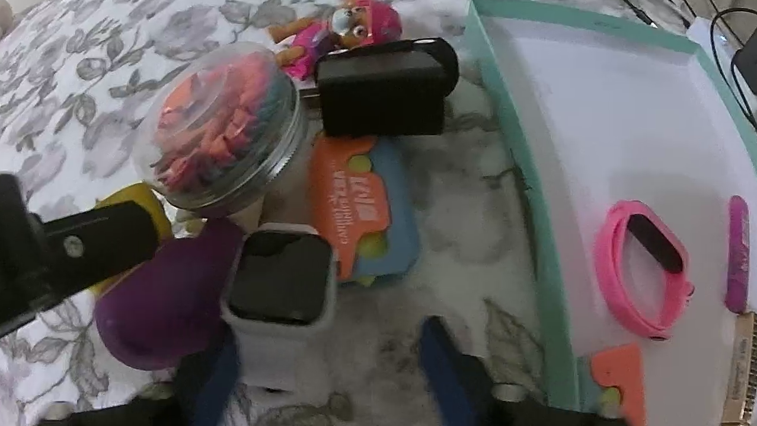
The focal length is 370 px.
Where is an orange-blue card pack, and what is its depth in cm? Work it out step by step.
Location: (365, 210)
Edges: (312, 217), (409, 199)
Size in pixels = √((409 - 312)² + (217 - 199)²) = 99 px
Physical size ≈ 4.0 cm
Depth = focal length · physical size / size in pixels = 370 · 4.0 / 99 = 14.9 cm
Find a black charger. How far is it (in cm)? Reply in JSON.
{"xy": [383, 92], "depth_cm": 13.4}
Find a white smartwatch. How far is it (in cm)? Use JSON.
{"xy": [282, 276], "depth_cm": 11.2}
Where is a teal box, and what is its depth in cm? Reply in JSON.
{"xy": [501, 104], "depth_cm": 15.6}
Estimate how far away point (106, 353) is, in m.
0.149
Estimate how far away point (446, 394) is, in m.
0.085
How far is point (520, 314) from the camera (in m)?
0.135
